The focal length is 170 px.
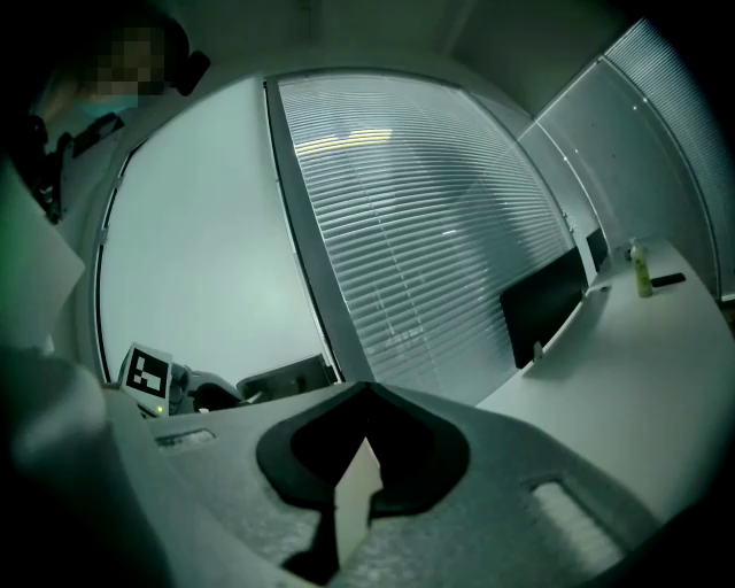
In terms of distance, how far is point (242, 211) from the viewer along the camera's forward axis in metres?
0.35

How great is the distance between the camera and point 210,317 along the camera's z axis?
30.7 cm

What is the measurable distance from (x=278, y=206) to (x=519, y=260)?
744 mm

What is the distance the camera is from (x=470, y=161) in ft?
1.67

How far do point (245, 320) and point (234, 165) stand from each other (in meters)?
0.45

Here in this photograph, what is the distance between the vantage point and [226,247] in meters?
0.33

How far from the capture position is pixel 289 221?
1.175 feet

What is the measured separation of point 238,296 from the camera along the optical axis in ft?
1.07

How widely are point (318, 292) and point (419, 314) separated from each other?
0.740 feet

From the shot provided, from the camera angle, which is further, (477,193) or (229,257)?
(477,193)

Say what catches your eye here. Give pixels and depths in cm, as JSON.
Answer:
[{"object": "grey slatted blinds", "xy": [389, 207], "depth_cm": 41.2}]

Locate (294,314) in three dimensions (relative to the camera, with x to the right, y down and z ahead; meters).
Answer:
(-0.155, 0.042, 0.343)

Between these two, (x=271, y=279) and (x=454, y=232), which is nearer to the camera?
(x=271, y=279)

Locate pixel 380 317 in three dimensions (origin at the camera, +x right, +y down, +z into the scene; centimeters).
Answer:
(2.5, 5.1, 36.6)

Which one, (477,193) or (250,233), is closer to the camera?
(250,233)

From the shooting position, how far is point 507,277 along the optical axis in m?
0.45

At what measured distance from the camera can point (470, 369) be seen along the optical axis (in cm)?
38.1

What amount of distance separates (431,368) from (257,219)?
535 millimetres
